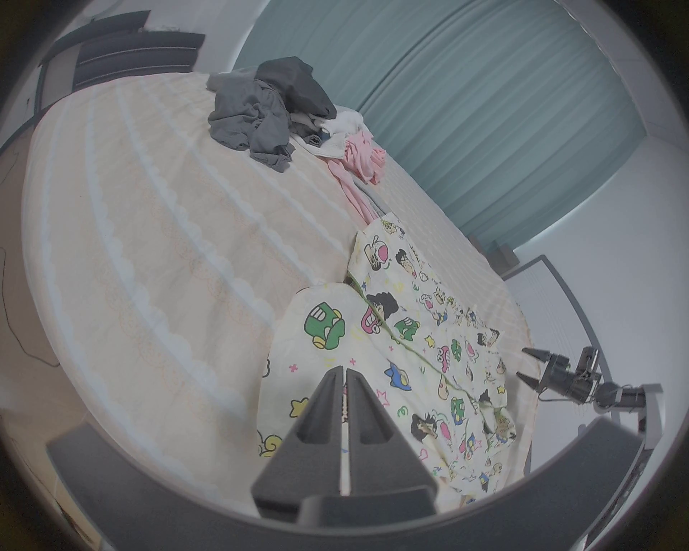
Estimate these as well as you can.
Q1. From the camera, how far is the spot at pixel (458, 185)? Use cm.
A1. 122.2

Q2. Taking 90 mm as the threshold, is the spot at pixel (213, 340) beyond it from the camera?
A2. Yes.

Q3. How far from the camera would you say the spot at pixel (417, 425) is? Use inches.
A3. 7.5

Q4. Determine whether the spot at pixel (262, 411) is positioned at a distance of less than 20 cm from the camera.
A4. Yes.

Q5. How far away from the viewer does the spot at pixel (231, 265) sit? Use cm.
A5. 16.8

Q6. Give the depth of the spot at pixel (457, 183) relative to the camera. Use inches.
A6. 47.9

